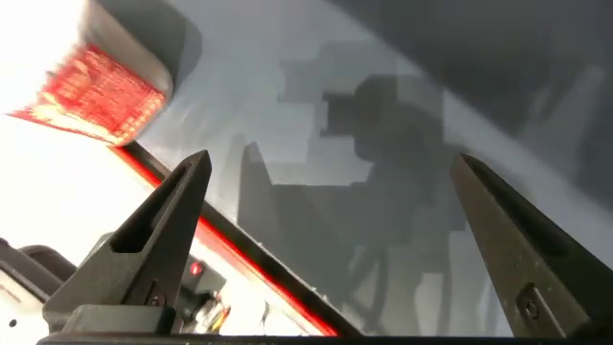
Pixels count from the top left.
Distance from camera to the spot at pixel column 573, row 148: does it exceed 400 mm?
Nope
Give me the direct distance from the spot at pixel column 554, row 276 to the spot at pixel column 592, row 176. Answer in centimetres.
~14.0 cm
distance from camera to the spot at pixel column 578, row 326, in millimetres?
~64 mm
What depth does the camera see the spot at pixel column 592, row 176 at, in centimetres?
~16.8 cm
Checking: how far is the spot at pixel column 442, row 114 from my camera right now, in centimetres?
~17.5 cm
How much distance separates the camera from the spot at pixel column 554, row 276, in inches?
~2.7 in
